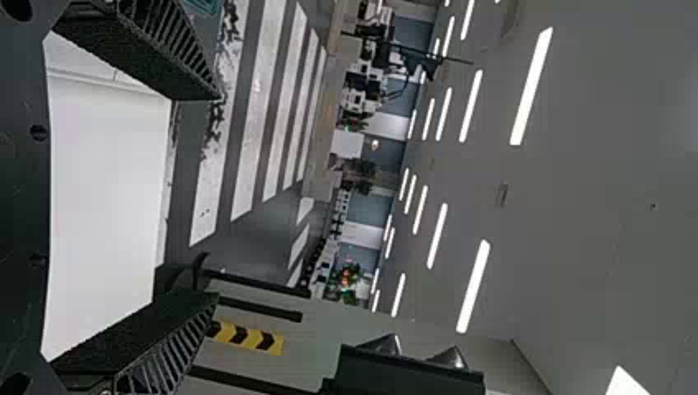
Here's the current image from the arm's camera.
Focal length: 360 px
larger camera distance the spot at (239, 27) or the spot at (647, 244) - The spot at (239, 27).
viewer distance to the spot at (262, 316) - 2.71 m.
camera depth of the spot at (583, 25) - 3.14 m.
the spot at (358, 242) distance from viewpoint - 13.54 m.
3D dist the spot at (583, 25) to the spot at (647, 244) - 2.20 m.
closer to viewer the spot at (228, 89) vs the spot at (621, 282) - The spot at (621, 282).
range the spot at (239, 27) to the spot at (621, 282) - 2.97 m.
